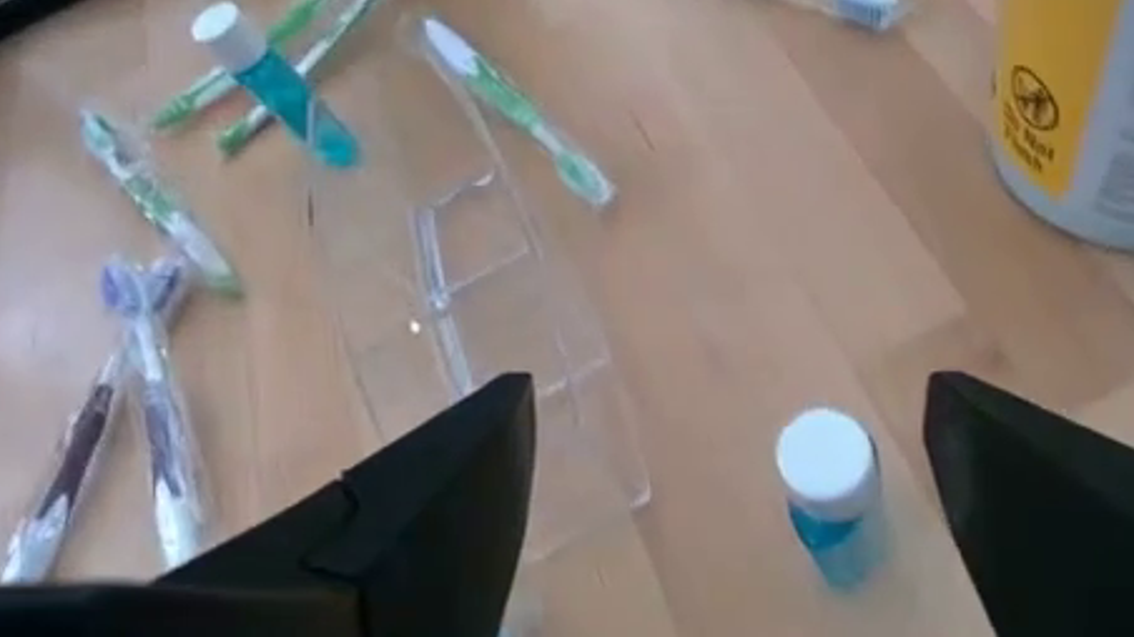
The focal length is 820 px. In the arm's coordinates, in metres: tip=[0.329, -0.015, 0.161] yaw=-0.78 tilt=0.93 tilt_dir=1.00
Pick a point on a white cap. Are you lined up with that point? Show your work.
White cap: at (826, 447)
Spot straight below the gripper: (847, 607)
Offset right in the image ≈ 0.004 m
Offset up in the image ≈ 0.023 m
Image right, in the arm's axes = (cos(yaw), sin(yaw)) = (cos(-0.78), sin(-0.78)) = (0.711, -0.703)
Image up, in the arm's axes = (-sin(yaw), cos(yaw)) = (0.703, 0.711)
Move = offset right × image right + offset up × image up = 0.004 × (0.711, -0.703) + 0.023 × (0.703, 0.711) = (0.019, 0.014) m
Goal = tip + move = (0.329, -0.015) + (0.019, 0.014) = (0.348, -0.001) m
Length of the move = √(0.019² + 0.014²) = 0.024 m
Lined up (within 0.02 m)? 0.024 ≥ 0.02, so no
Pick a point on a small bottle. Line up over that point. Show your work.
Small bottle: at (224, 28)
Spot straight below the gripper: (847, 607)
Offset right in the image ≈ -0.225 m
Offset up in the image ≈ 0.222 m
Image right, in the arm's axes = (cos(yaw), sin(yaw)) = (cos(-0.78), sin(-0.78)) = (0.711, -0.703)
Image up, in the arm's axes = (-sin(yaw), cos(yaw)) = (0.703, 0.711)
Move = offset right × image right + offset up × image up = -0.225 × (0.711, -0.703) + 0.222 × (0.703, 0.711) = (-0.004, 0.316) m
Goal = tip + move = (0.329, -0.015) + (-0.004, 0.316) = (0.325, 0.301) m
Length of the move = √((-0.004)² + 0.316²) = 0.316 m
Lined up before the move (within 0.02 m)? 0.316 ≥ 0.02, so no
